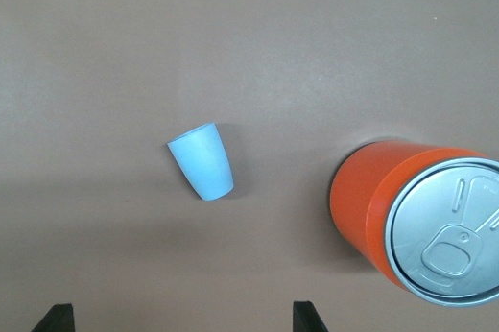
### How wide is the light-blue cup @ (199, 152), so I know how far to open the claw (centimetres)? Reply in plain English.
Something like 6.9 cm.

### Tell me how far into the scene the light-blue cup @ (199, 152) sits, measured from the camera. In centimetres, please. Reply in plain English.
Estimated at 53.8 cm.

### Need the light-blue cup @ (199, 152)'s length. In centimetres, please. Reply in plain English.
Around 10.8 cm, longest side.

